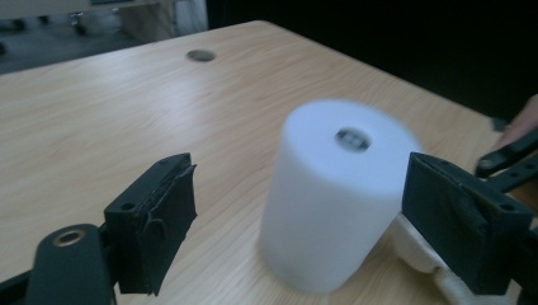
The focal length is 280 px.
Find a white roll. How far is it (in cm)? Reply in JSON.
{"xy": [333, 206], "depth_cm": 14.3}
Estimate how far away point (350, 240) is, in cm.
15.6
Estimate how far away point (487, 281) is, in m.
0.064
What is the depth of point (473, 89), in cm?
52.5
